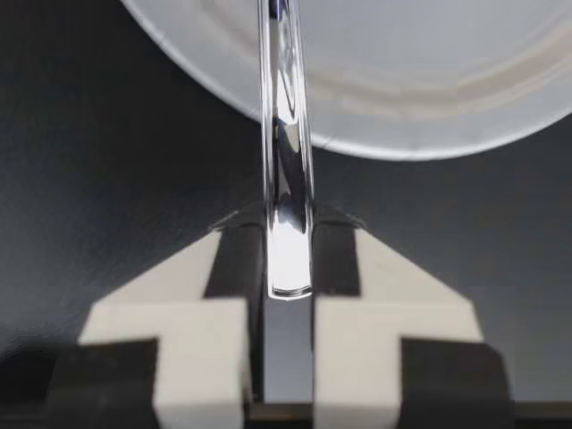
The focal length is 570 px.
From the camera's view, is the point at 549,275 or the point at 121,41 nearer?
the point at 121,41

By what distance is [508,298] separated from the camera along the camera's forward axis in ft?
0.772

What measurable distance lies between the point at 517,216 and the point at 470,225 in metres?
0.022

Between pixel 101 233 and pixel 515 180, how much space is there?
0.162 meters

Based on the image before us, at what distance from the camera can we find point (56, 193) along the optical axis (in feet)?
0.642

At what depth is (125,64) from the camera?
0.195m

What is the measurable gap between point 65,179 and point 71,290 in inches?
1.53

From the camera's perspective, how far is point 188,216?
0.205 meters

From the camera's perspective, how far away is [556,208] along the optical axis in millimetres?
236

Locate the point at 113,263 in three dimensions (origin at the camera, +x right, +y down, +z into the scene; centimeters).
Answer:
(-6.0, 1.4, 20.2)

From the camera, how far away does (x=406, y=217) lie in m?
0.220

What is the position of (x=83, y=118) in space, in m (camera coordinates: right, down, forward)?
(-0.068, -0.036, 0.195)

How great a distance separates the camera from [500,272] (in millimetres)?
233

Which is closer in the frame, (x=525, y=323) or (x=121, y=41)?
(x=121, y=41)

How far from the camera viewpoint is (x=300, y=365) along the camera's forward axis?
22.2 centimetres

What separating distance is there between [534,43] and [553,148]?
0.145 ft
